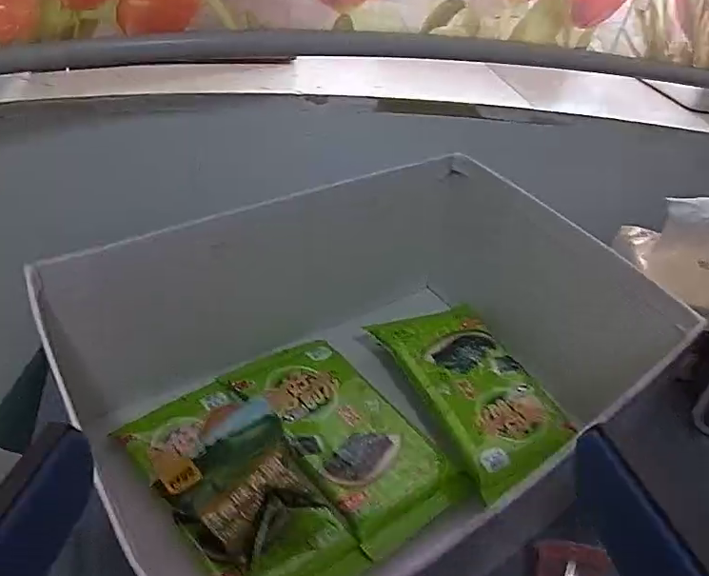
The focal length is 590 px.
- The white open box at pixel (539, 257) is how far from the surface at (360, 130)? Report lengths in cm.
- Best guess: 18.0 cm.
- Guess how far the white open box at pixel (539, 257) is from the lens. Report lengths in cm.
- Estimated at 36.3 cm.
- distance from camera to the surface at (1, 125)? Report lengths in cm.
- 38.7 cm, roughly.
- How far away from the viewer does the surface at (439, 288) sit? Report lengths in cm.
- Somewhere near 44.8 cm.
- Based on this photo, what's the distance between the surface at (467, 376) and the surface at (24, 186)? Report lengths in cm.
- Best guess: 37.2 cm.
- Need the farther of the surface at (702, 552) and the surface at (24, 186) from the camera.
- The surface at (24, 186) is further.
